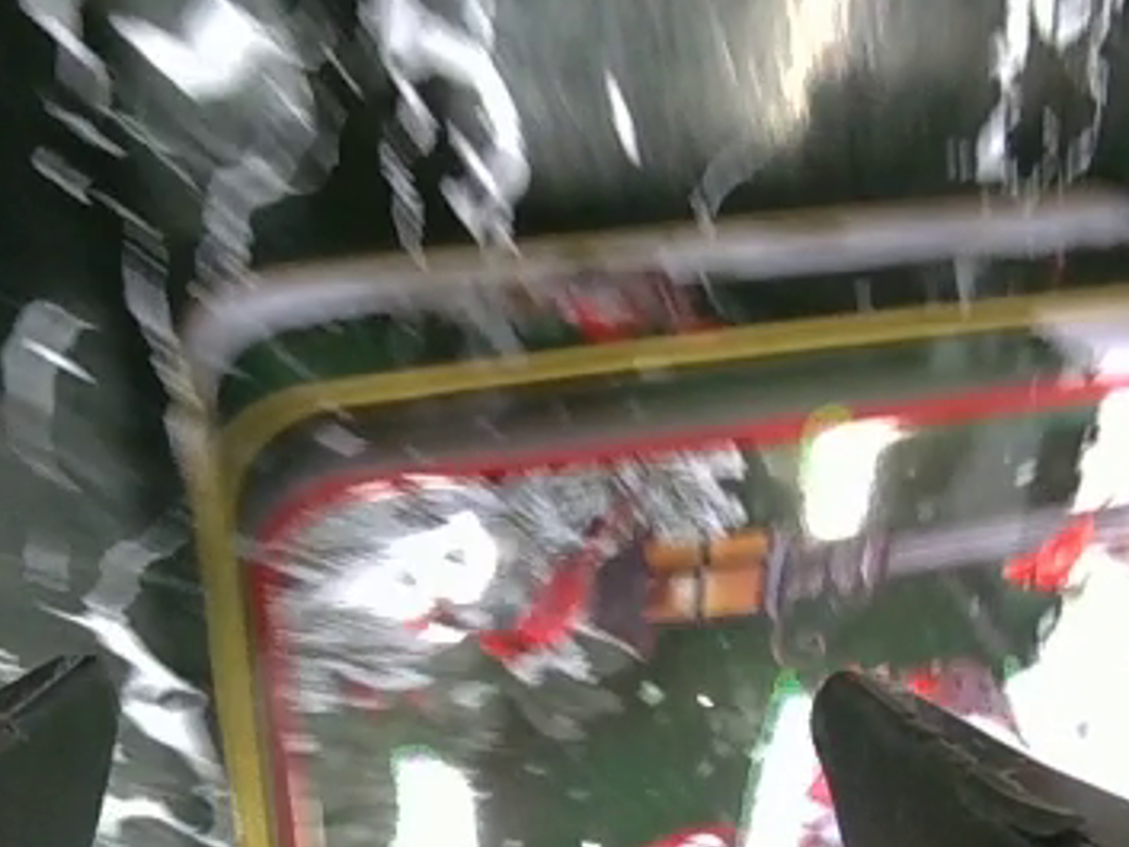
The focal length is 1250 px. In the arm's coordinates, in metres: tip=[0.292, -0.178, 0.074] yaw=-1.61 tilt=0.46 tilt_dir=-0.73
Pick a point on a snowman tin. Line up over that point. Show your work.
Snowman tin: at (538, 592)
Spot straight below the gripper: (455, 674)
Gap right in the picture ≈ 0.011 m
Gap up in the picture ≈ 0.009 m
Picture right, in the arm's axes = (cos(yaw), sin(yaw)) = (cos(-1.61), sin(-1.61)) = (-0.039, -0.999)
Picture up, in the arm's axes = (-sin(yaw), cos(yaw)) = (0.999, -0.039)
Move = gap right * picture right + gap up * picture up = 0.011 * (-0.039, -0.999) + 0.009 * (0.999, -0.039) = (0.009, -0.011) m
Target = tip + move = (0.292, -0.178) + (0.009, -0.011) = (0.301, -0.189) m
Distance to move = sqrt(0.009^2 + (-0.011)^2) = 0.014 m
Lined up before the move (within 0.02 m)? 0.014 < 0.02, so yes
